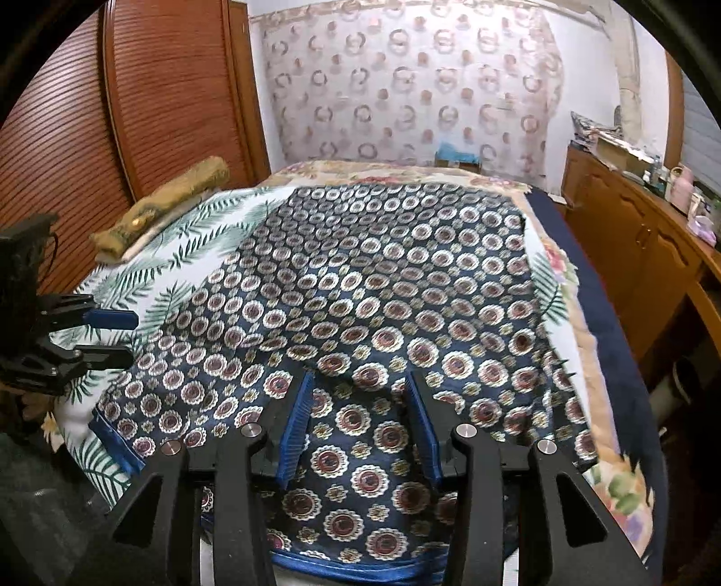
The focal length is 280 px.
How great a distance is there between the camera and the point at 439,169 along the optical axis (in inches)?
53.55

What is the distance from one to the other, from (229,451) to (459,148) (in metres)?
2.145

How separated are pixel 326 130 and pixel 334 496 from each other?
2.274 m

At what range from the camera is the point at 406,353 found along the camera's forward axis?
5.67 inches

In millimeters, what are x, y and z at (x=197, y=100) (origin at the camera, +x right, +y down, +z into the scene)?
(-677, -859, 782)

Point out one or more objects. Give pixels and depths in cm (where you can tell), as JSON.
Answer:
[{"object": "gold cushion", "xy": [166, 202], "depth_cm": 40.7}, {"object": "floral blanket", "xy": [585, 343], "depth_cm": 48.6}, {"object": "slatted wooden door", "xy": [90, 135]}, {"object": "blue hem", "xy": [359, 569]}]

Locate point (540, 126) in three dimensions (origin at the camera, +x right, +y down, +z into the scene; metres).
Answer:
(1.244, -1.253, 1.353)

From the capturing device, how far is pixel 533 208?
1031mm

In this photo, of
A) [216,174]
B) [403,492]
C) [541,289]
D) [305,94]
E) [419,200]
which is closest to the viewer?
[403,492]

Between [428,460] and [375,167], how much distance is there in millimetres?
1576

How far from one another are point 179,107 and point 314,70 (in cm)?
130.2

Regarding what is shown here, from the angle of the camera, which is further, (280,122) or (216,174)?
(280,122)

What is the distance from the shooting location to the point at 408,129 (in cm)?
171.7

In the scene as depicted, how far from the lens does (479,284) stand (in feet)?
0.574

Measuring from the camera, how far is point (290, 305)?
195mm

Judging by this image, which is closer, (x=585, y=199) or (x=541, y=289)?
(x=541, y=289)

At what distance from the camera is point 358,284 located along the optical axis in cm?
19.2

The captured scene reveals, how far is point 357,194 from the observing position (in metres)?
0.282
